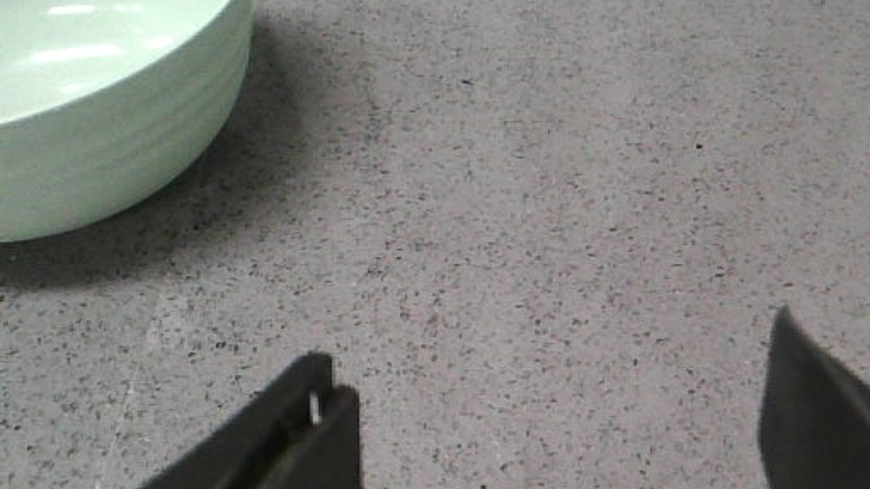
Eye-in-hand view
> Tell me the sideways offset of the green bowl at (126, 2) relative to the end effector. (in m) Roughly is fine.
left 0.21
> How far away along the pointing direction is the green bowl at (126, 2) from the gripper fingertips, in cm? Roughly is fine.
32
